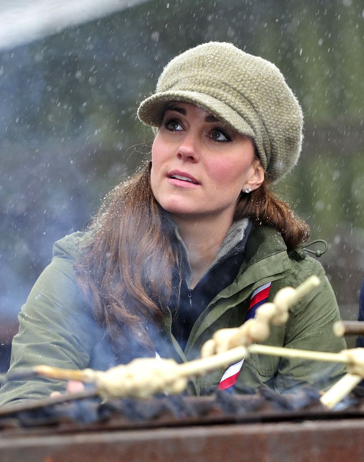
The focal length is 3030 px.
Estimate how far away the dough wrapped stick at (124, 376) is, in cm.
286.7
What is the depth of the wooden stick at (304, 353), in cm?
311.2
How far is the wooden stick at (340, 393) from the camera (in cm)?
329.6
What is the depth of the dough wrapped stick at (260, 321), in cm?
306.7
